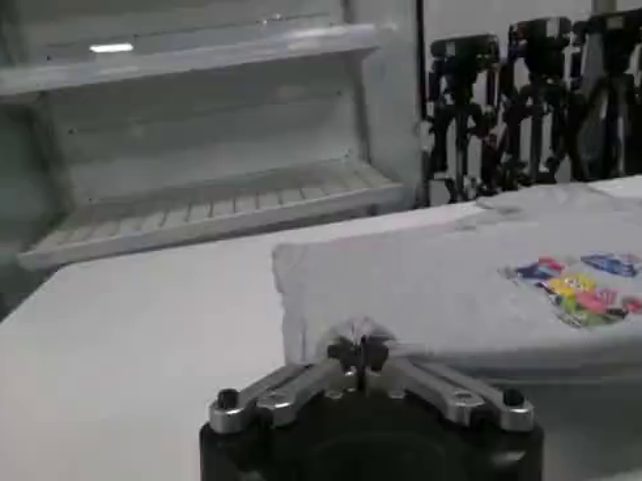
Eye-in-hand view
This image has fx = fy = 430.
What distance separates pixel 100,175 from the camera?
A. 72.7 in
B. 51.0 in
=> B
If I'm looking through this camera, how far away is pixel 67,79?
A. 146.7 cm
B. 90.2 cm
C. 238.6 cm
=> B
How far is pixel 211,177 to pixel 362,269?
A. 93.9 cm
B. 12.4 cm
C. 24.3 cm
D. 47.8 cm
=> A
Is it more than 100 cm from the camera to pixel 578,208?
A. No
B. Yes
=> A
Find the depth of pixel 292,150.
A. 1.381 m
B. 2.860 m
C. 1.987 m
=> A
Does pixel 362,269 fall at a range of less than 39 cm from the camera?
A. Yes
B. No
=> B
